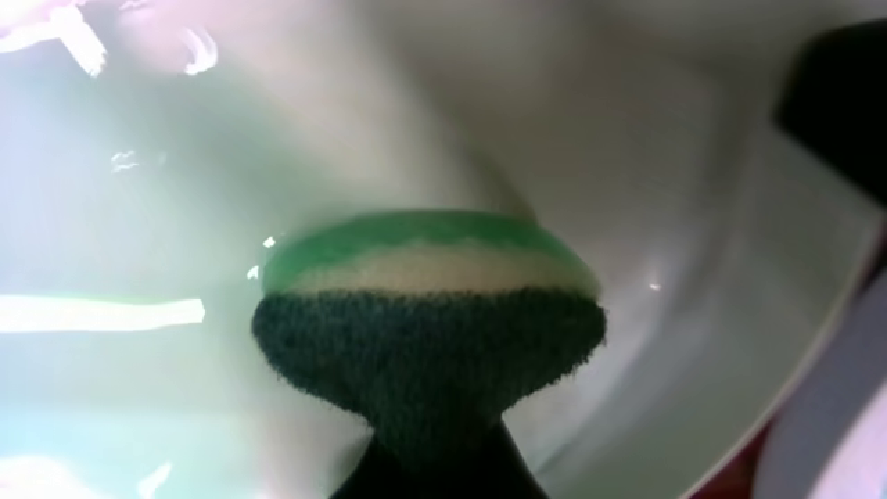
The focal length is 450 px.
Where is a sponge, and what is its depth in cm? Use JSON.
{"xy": [430, 313], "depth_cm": 6.5}
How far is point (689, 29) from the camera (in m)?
0.073
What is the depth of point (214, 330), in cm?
7.7
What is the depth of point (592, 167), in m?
0.083
